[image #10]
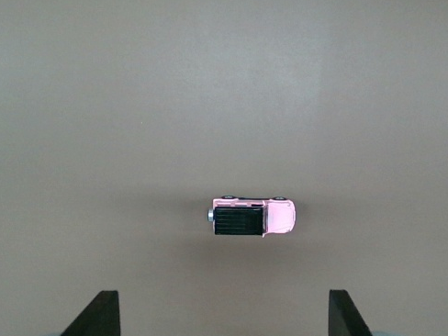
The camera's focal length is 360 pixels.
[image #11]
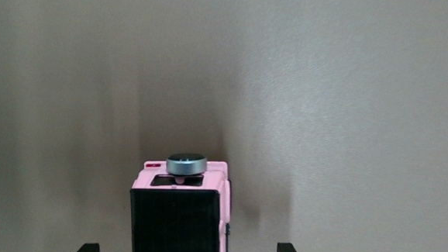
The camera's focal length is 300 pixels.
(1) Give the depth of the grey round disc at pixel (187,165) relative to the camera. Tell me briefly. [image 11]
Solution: Looks like 148 mm.
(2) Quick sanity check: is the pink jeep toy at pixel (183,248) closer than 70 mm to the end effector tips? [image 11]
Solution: Yes.
